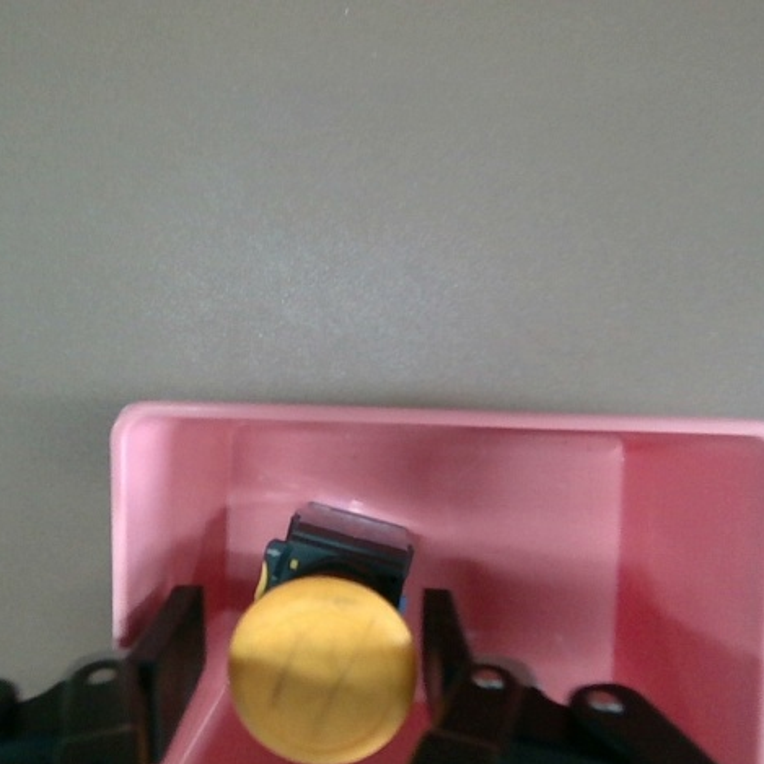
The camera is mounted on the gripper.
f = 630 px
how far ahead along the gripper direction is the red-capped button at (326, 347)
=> I don't see any red-capped button in this image.
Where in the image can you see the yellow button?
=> (321, 668)
